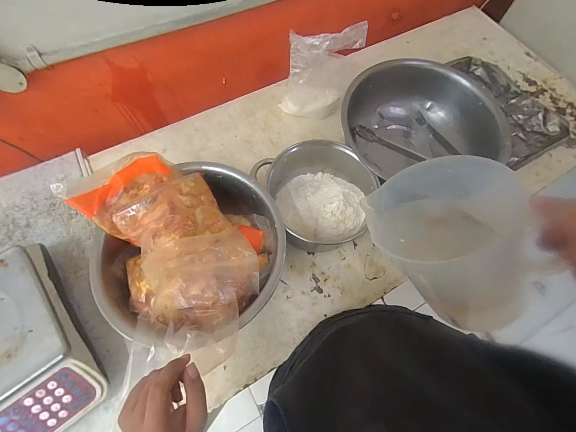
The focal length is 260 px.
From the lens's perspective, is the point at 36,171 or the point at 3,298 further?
the point at 36,171

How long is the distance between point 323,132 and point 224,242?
1.474ft

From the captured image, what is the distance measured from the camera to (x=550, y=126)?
2.376 feet

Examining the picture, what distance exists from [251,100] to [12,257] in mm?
637

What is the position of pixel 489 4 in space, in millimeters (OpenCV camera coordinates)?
(852, -893, 1089)

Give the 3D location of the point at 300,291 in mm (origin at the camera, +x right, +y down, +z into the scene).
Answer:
(28, 168, 573)

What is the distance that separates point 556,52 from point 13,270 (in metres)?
1.690

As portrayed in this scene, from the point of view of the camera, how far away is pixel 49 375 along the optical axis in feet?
1.350

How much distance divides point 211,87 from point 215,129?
246 mm

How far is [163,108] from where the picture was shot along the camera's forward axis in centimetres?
83.5

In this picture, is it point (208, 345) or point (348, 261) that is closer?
point (208, 345)

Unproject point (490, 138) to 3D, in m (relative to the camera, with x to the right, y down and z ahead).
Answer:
(0.487, -0.186, 0.620)

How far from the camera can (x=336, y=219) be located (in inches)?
21.88

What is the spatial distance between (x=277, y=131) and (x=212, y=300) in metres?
0.481

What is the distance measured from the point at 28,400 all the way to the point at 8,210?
443 millimetres

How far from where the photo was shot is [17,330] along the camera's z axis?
0.420 metres

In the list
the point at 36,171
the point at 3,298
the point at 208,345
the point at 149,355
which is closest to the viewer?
the point at 208,345

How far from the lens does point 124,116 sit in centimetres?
78.5

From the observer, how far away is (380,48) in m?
0.890

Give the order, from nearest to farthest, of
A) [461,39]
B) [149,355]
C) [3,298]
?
[149,355] < [3,298] < [461,39]

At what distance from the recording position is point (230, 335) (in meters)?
0.405

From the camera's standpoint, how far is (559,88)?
2.671ft

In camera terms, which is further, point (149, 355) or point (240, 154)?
point (240, 154)
